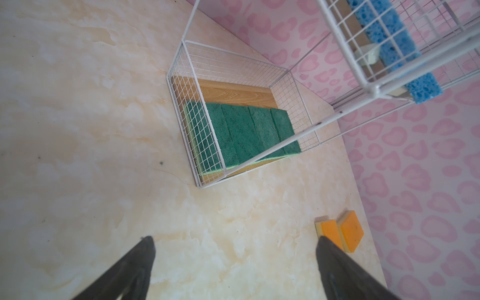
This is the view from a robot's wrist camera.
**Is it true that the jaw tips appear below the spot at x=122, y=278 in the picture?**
No.

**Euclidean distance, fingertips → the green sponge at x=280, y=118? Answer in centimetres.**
Something like 37.2 centimetres.

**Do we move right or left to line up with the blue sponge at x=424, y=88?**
Easy: right.

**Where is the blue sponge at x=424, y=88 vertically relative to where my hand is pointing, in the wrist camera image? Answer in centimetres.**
6.8 centimetres up in the tool frame.

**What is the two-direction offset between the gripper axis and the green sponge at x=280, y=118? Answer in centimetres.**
Move 12.4 centimetres right and 3.5 centimetres down.

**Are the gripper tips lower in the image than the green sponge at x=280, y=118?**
Yes.

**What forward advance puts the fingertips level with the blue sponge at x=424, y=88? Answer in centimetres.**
8.4 centimetres in the pointing direction.

